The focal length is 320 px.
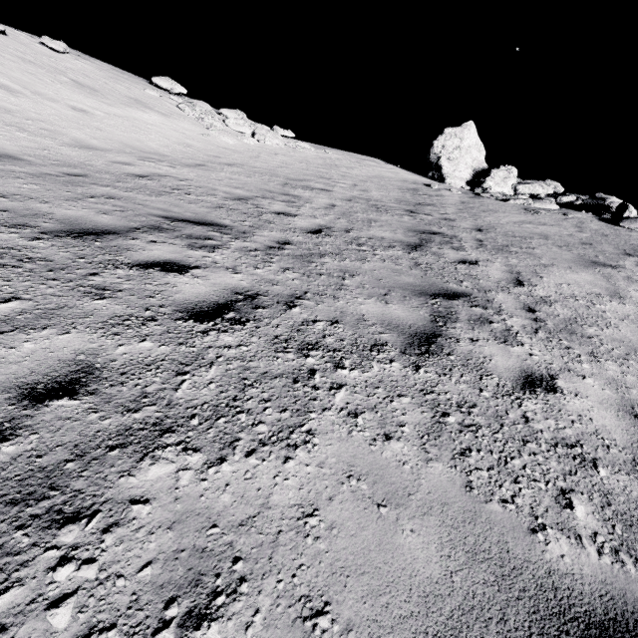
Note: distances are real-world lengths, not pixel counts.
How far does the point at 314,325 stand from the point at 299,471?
1668mm

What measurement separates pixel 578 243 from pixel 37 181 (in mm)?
13141

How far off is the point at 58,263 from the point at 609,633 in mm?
4557

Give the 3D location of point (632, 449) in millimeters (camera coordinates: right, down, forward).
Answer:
(2580, 1071, 2625)

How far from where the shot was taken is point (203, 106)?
598 inches

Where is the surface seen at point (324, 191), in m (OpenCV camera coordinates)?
(0.18, -4.17, 10.46)

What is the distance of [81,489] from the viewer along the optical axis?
56.2 inches

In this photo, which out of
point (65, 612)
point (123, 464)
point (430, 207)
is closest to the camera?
point (65, 612)

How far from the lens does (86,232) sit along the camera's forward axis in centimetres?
382

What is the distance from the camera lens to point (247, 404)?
6.93 feet

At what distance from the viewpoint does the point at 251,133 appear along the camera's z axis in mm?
15820

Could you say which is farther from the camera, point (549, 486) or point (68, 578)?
point (549, 486)

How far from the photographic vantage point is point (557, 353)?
3.89m

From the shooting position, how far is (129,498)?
1.44m

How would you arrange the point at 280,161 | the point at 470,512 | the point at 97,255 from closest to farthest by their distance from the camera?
the point at 470,512 < the point at 97,255 < the point at 280,161

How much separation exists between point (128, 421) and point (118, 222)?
11.8ft

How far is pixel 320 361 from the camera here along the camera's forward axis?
2738mm

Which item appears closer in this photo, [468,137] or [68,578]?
[68,578]

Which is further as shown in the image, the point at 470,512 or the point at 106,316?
the point at 106,316

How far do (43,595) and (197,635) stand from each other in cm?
55

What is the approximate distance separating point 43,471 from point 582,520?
2.90 meters

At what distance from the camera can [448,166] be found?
16.4 m

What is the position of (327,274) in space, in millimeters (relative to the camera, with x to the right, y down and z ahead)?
(123, -642, 4613)
